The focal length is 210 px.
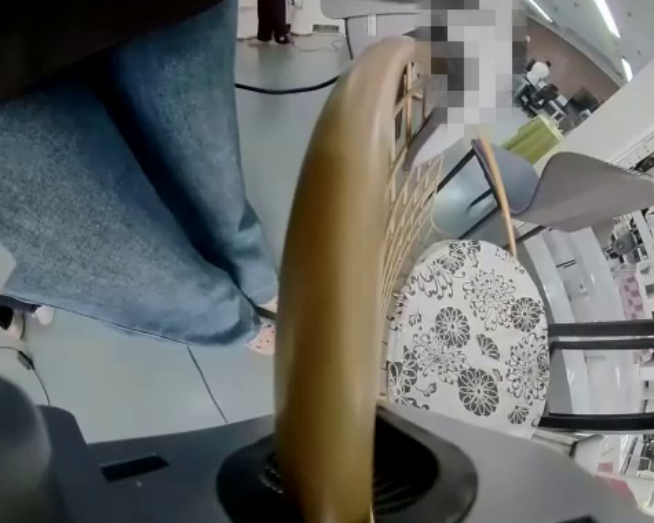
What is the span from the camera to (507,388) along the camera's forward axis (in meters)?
0.256

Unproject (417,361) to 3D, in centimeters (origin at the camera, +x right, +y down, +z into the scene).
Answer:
(14.3, 15.7, 28.3)

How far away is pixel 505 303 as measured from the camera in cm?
32.5

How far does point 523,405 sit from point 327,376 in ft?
1.577

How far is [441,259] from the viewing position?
13.50 inches

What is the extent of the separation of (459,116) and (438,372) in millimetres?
343

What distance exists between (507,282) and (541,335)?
15.4 centimetres

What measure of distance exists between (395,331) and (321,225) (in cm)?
28.4

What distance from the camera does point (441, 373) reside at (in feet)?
0.912

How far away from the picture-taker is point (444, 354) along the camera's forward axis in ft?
0.973

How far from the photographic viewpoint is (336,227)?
6.0 centimetres

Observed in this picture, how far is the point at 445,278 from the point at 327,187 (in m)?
0.352

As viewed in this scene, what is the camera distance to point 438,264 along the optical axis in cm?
34.2

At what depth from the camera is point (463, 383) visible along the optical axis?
0.269 metres

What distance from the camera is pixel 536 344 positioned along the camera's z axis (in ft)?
0.939

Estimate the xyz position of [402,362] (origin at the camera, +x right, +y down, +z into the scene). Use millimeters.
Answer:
(114, 153, 276)

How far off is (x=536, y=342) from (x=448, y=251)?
0.294 m

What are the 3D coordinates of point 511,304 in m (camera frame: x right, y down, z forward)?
(0.378, 0.077, 0.322)
